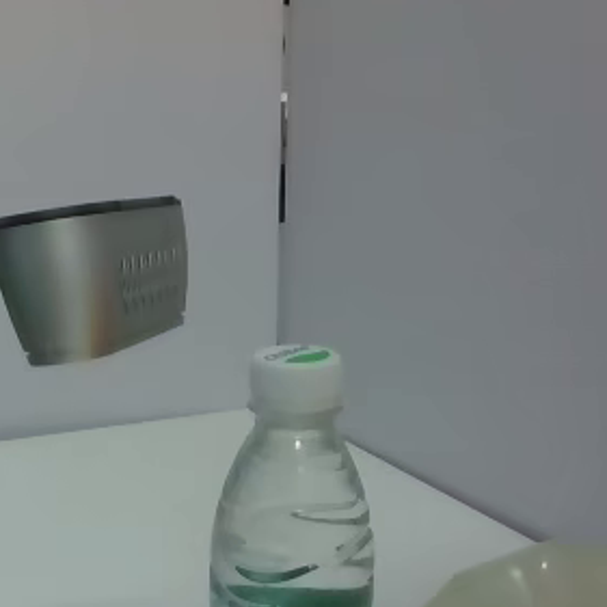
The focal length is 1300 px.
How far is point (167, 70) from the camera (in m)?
0.92
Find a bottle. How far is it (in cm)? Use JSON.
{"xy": [290, 536], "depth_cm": 45.9}
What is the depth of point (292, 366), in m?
0.44
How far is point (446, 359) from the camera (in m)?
0.83
